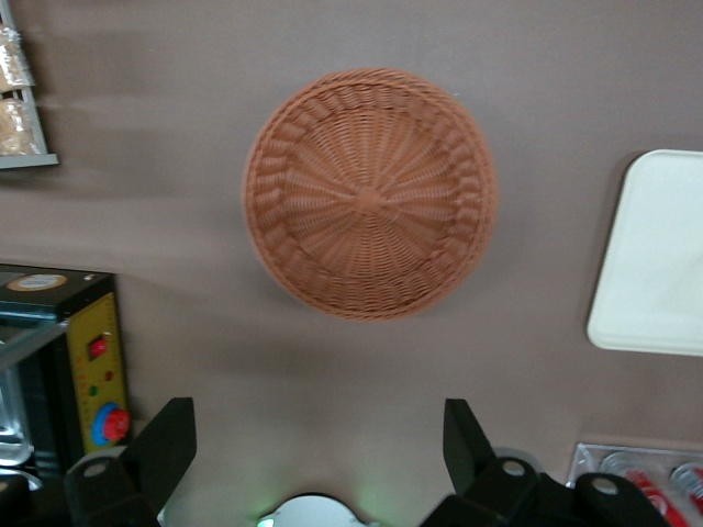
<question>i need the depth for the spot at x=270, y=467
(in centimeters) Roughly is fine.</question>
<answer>Around 69 centimeters.</answer>
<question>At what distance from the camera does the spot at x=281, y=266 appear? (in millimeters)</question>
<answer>Around 534 millimeters.</answer>
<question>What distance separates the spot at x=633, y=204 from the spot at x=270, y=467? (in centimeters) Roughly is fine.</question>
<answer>Around 65 centimeters.</answer>
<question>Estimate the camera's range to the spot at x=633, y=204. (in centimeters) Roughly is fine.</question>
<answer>Around 53 centimeters.</answer>
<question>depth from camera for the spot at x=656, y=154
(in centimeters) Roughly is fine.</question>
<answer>Around 51 centimeters.</answer>
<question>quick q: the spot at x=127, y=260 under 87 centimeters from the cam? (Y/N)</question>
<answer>Y.</answer>
